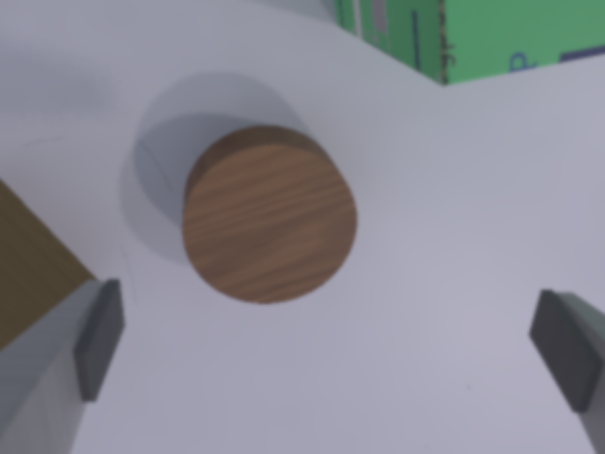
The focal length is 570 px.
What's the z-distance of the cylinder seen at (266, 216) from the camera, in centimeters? around 17.0 centimeters
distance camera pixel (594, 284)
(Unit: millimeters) around 229 millimeters
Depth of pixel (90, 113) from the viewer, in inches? around 6.6 inches
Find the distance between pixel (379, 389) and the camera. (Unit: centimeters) around 23.5 centimeters
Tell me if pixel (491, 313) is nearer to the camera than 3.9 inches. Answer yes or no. no
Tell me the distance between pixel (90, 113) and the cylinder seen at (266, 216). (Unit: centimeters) around 6.1 centimeters
